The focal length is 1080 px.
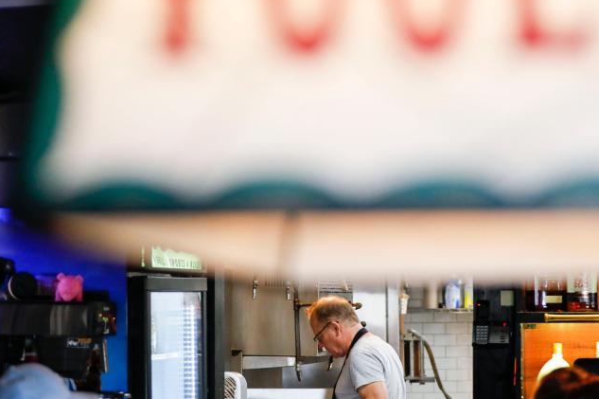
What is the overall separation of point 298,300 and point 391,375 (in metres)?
3.86

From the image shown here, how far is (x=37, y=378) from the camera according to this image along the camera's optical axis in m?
2.75

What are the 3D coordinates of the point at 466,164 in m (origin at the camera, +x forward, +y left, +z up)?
(1.31, -0.20, 0.04)

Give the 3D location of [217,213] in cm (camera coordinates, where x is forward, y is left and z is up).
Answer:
(138, 11, -2)

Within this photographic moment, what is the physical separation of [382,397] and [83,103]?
13.5 ft

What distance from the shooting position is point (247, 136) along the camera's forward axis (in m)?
1.40

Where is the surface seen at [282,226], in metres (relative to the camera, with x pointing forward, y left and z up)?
(1.44, 0.02, -0.04)

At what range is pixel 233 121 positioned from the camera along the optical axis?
1.41 metres

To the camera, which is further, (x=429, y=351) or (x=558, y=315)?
(x=429, y=351)

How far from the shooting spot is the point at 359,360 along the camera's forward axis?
543cm

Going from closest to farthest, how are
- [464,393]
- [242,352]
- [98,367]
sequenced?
[98,367], [242,352], [464,393]

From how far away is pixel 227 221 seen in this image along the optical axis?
4.62ft

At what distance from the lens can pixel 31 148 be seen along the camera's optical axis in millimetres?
1443

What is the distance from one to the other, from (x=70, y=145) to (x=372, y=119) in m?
0.40

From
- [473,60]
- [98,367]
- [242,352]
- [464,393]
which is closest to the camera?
[473,60]

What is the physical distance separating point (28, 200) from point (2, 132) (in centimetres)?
506

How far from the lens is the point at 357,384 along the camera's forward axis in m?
5.39

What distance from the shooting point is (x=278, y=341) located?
9316mm

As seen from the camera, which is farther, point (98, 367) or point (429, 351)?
point (429, 351)

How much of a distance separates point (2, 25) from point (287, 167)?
153 inches

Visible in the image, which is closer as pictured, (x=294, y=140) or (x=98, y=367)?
(x=294, y=140)

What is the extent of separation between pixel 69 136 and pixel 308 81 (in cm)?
33

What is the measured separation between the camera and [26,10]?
4.66 metres
